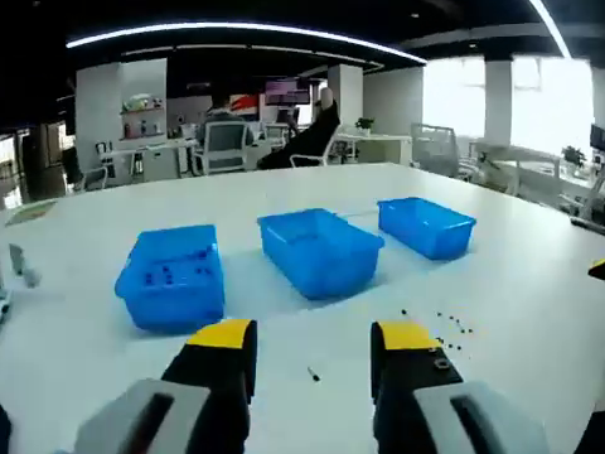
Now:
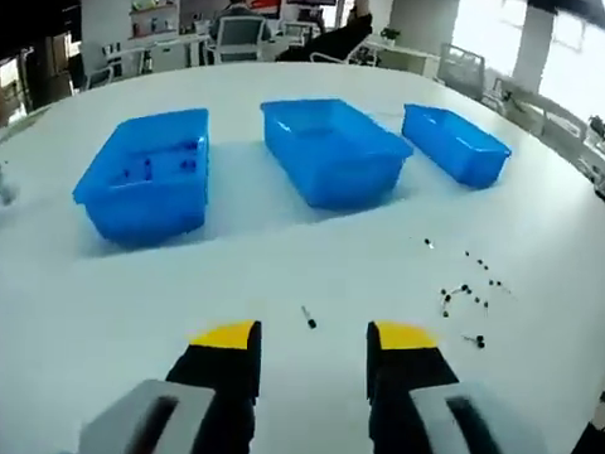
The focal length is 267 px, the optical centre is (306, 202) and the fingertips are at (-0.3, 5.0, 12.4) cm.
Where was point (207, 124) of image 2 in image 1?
[215, 237]
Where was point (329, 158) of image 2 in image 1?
[318, 259]
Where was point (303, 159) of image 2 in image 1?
[296, 262]
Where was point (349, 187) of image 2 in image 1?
[337, 280]
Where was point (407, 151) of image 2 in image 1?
[381, 245]
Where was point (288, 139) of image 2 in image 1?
[283, 247]
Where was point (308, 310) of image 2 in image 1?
[312, 370]
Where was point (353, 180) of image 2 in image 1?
[339, 275]
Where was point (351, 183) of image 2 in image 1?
[337, 277]
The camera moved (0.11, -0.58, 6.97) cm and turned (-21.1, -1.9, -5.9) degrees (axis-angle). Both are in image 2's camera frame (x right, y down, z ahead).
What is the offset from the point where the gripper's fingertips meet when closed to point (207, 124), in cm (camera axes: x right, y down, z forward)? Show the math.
Same point in image 1: (215, 237)
Lens distortion: too large to triangulate
Depth by eye ≈ 28.7 cm
Right of the camera ≈ -11.6 cm
Down from the camera ≈ -9.2 cm
From the fingertips = (right, down, depth) − fingertips = (-11.6, -9.2, 28.7) − (-0.3, 5.0, 12.4) = (-11.3, -14.2, 16.3) cm
Between the fingers? no
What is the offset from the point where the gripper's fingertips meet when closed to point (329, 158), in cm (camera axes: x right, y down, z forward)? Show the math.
Same point in image 1: (318, 259)
Lens distortion: small
With the camera's turn undone = (318, 259) rotated by (21.1, 1.9, 5.9) degrees = (326, 161)
Shift in x = 326 − 329 = -3 px, too small to triangulate
Depth by eye ≈ 22.8 cm
Right of the camera = (x − centre x) × depth ÷ focal length = (329 − 306) × 22.8 ÷ 267 = 2.0 cm
Down from the camera = (y − centre y) × depth ÷ focal length = (158 − 202) × 22.8 ÷ 267 = -3.8 cm
From the fingertips = (right, down, depth) − fingertips = (2.0, -3.8, 22.8) − (-0.3, 5.0, 12.4) = (2.3, -8.8, 10.4) cm
Between the fingers? no
